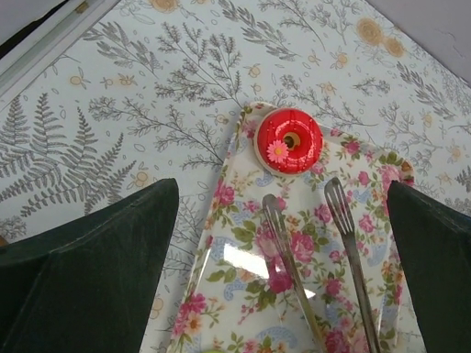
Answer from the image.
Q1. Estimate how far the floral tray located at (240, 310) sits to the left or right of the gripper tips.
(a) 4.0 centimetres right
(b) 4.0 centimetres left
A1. (b)

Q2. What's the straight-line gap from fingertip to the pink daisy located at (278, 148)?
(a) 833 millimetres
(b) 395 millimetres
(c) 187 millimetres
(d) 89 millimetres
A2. (c)

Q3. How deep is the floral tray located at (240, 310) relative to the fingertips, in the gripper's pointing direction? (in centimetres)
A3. 1.0 centimetres

